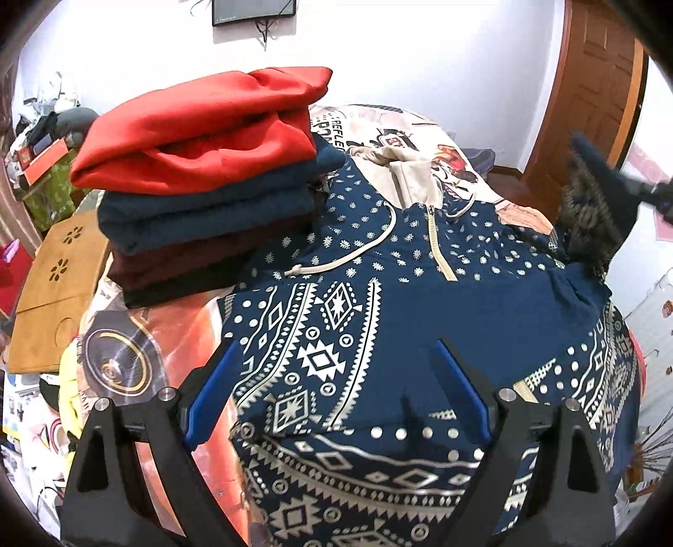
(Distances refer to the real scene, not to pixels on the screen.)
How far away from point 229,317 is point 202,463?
149mm

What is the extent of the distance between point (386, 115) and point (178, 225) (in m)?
0.637

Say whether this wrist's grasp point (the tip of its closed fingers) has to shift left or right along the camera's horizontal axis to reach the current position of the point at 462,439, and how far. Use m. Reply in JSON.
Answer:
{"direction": "right", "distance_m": 0.089}

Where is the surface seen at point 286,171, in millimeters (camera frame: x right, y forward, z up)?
(-44, 212, 87)

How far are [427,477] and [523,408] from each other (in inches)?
4.35

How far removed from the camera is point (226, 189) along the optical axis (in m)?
0.196

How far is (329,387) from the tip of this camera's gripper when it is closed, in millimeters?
79

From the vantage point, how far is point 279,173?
21.0 centimetres

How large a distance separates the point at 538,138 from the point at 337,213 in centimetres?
215.3

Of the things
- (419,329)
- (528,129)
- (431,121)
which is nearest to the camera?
(419,329)

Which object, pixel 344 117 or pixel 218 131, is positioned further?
pixel 344 117

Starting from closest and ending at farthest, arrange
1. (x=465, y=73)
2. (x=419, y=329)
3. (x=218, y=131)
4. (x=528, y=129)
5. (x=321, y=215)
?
(x=218, y=131) < (x=419, y=329) < (x=321, y=215) < (x=465, y=73) < (x=528, y=129)

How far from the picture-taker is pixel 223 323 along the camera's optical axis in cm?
24.8

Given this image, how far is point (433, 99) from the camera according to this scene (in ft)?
4.055

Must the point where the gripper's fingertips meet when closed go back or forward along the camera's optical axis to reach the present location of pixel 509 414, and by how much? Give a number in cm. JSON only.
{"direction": "back", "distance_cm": 7.4}

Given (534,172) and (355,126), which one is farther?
(534,172)

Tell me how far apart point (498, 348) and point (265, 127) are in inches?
10.88

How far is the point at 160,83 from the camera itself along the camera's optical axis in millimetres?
816

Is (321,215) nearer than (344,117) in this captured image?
Yes

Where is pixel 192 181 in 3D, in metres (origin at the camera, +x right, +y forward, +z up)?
(-0.110, 0.165, 0.068)

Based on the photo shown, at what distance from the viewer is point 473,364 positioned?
191mm

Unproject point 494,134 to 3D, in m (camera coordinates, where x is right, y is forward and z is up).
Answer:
(1.171, 1.460, 1.021)

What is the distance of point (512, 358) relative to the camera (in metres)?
0.186

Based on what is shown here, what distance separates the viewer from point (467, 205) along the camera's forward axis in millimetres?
334

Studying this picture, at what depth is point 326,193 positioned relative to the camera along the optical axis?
1.125 feet

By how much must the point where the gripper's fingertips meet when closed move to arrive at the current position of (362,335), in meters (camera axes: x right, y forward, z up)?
(0.022, 0.089, -0.021)

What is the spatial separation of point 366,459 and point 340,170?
1.258 feet
